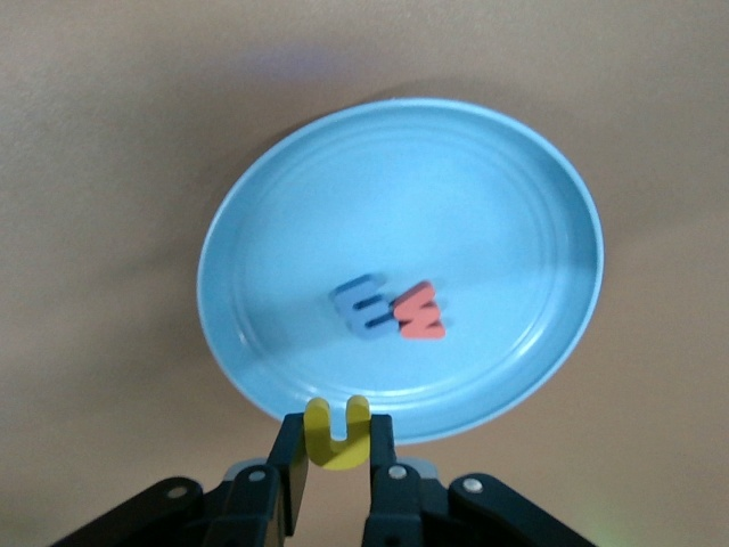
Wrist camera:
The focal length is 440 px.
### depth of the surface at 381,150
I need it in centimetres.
19.6

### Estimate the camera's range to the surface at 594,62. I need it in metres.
0.188

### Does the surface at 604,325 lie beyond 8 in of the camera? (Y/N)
Y

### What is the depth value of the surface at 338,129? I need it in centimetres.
18.1

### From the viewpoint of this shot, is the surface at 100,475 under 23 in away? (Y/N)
Y

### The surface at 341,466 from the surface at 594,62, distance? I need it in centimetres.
19.4

